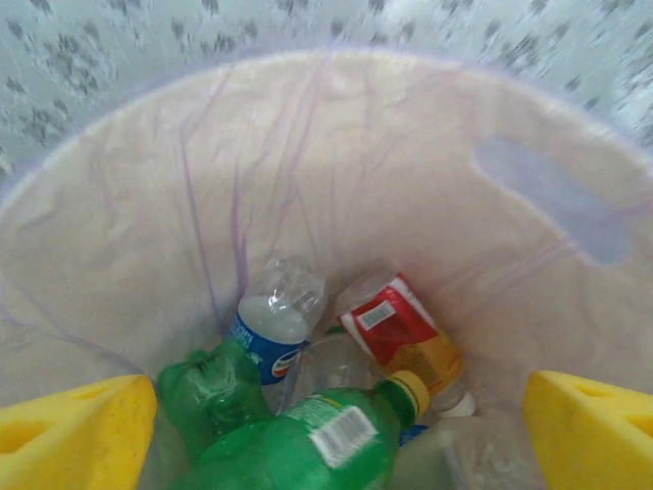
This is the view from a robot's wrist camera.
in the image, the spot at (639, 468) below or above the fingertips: below
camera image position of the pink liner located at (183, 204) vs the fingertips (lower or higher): higher
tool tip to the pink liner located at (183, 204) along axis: 14 cm
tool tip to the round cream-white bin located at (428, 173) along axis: 17 cm
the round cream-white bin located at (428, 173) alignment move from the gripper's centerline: right 5 cm; up 1 cm
